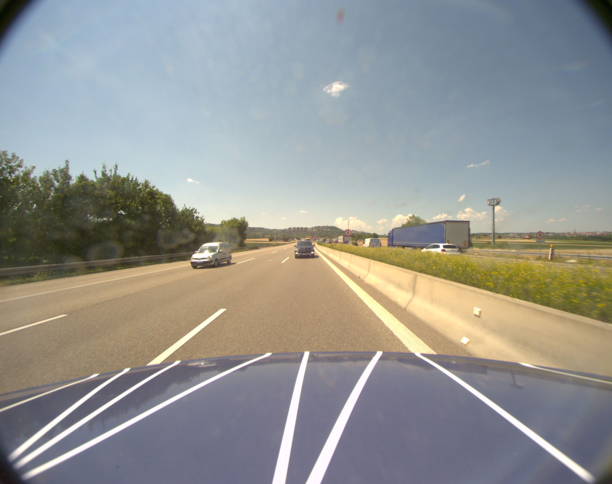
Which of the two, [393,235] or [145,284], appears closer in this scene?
[145,284]

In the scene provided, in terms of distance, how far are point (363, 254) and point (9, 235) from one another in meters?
10.5

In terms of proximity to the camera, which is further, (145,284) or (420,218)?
(420,218)

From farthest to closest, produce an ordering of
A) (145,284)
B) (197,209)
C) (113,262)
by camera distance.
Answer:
(197,209), (113,262), (145,284)

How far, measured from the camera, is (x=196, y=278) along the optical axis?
36.1 feet

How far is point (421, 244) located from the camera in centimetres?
2728

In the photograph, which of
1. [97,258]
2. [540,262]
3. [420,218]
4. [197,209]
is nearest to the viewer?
[97,258]

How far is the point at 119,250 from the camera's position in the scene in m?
18.2

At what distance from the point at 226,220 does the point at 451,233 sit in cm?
5973

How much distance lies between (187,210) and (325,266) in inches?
1103

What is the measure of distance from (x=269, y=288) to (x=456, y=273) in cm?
584

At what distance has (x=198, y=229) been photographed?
106ft

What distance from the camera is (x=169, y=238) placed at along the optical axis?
26059 millimetres

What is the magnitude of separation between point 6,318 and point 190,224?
110ft

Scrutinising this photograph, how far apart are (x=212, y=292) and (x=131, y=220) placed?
19.4 m

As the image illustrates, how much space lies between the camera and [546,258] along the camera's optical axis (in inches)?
792

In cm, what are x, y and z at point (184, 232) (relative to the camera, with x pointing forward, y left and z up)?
(3142, 1795, 178)

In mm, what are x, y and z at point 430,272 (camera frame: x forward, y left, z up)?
(5954, -3423, -772)

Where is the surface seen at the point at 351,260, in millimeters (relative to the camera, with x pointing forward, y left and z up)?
(11246, -2336, -857)

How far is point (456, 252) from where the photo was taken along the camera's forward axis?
1644 centimetres

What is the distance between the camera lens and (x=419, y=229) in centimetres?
2785

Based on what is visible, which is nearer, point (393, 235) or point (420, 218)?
point (393, 235)

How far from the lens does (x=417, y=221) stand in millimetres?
49897
